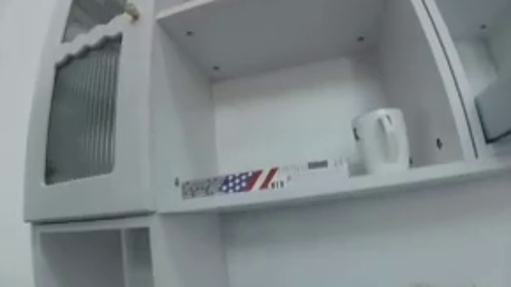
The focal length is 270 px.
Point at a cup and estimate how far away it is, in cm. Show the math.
Position in the image: (381, 138)
Endpoints: (358, 146), (407, 138)
Size in pixels = √((407 − 358)² + (146 − 138)²) = 50 px
True size ≈ 6.9 cm
Distance = focal length × true size ÷ size in pixels = 270 × 6.9 ÷ 50 = 37.3 cm
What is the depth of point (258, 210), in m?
0.560
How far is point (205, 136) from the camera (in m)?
0.551
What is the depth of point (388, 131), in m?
0.341
